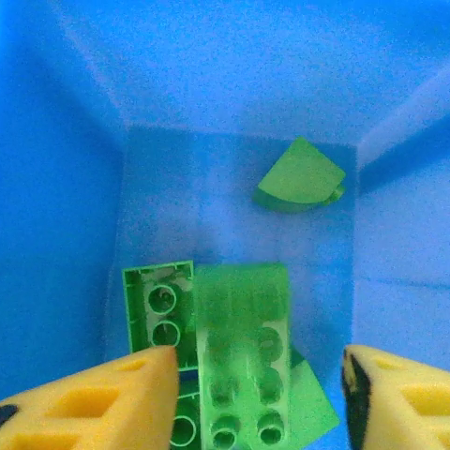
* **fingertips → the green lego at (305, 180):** 0.098 meters.
